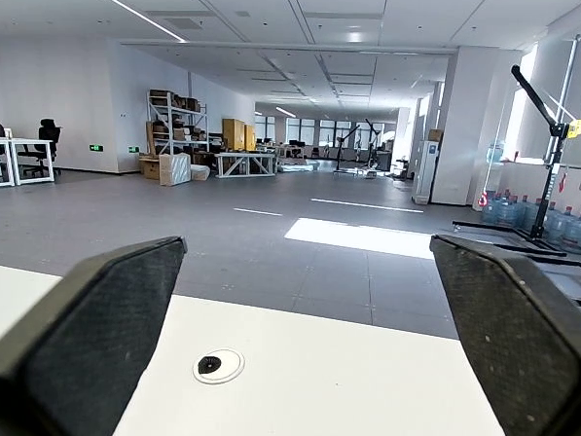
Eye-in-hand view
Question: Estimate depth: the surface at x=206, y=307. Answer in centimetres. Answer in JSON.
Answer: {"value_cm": 48.2}

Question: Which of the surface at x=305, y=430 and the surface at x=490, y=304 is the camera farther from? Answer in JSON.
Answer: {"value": "surface at x=305, y=430"}

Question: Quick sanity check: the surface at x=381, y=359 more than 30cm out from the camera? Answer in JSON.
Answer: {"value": true}

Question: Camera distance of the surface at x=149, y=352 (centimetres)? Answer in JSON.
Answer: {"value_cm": 7.6}

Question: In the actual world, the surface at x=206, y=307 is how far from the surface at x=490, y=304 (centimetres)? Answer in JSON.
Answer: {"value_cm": 47.0}

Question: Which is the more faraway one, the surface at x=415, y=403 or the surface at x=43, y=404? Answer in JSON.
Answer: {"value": "surface at x=415, y=403"}

